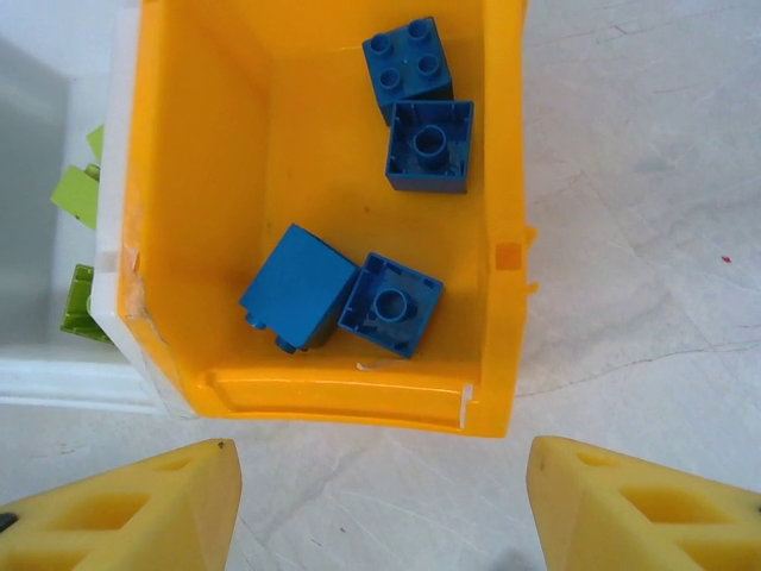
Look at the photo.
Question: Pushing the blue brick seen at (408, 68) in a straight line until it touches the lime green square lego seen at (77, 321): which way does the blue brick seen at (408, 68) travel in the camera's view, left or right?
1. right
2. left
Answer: 2.

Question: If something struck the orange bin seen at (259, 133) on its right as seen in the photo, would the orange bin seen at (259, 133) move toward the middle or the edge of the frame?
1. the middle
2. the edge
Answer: 2.

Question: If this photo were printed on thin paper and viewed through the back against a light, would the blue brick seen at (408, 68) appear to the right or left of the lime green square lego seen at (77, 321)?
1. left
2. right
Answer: 1.

